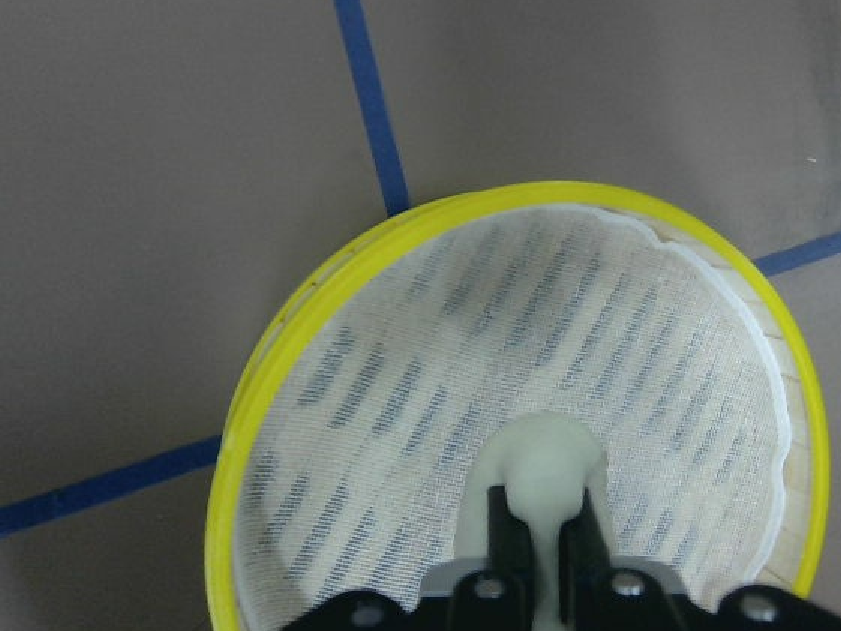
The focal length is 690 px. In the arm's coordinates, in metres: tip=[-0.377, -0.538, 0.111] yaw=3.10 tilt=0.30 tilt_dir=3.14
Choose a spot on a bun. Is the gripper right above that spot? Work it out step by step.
Bun: pixel (547, 462)
Where the gripper would land: (452, 430)
Offset right in the image ~ 0.001 m
Offset up in the image ~ 0.017 m (as if seen from straight overhead; perspective puts the point's pixel below the landing spot)
Image right, in the arm's axes = (cos(yaw), sin(yaw)) = (cos(3.10), sin(3.10)) = (-0.999, 0.042)
Image up, in the arm's axes = (-sin(yaw), cos(yaw)) = (-0.042, -0.999)
Move = offset right * image right + offset up * image up = 0.001 * (-0.999, 0.042) + 0.017 * (-0.042, -0.999) = (-0.002, -0.017) m
New position = tip + move = (-0.377, -0.538) + (-0.002, -0.017) = (-0.379, -0.555) m
Length of the move = sqrt((-0.002)**2 + (-0.017)**2) = 0.017 m
Lined up (within 0.02 m)? 0.017 < 0.02, so yes
